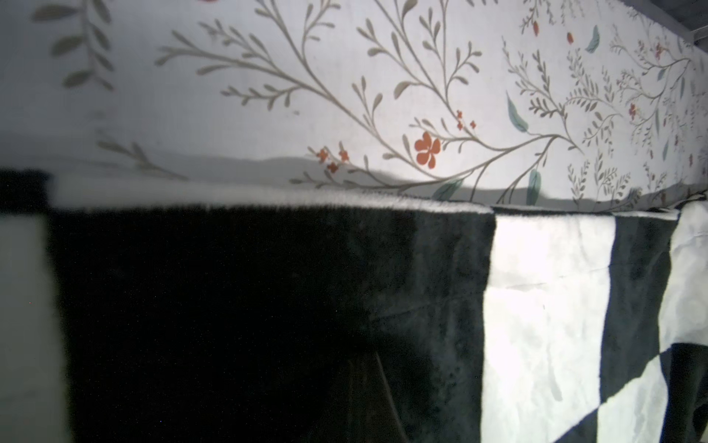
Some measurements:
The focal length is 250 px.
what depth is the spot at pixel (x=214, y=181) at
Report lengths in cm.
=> 7.4 centimeters.
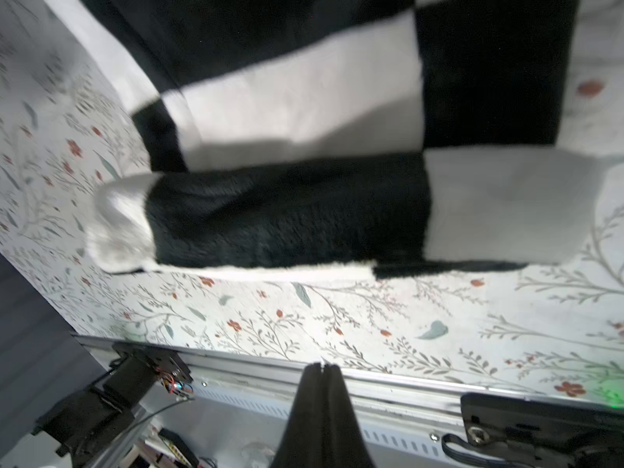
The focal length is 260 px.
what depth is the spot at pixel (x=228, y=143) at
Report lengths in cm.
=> 17.6 centimeters.
